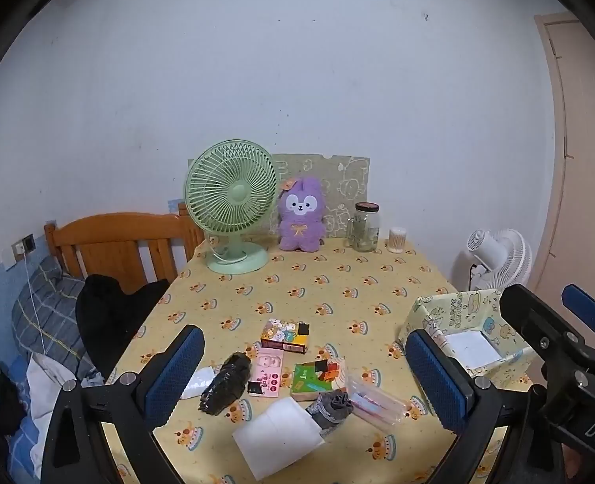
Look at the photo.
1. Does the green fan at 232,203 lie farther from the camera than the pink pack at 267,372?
Yes
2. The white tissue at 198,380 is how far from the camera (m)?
0.277 m
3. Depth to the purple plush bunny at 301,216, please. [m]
0.701 m
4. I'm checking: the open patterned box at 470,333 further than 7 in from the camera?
Yes
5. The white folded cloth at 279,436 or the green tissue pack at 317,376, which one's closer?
The white folded cloth
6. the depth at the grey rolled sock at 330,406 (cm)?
21.3 cm
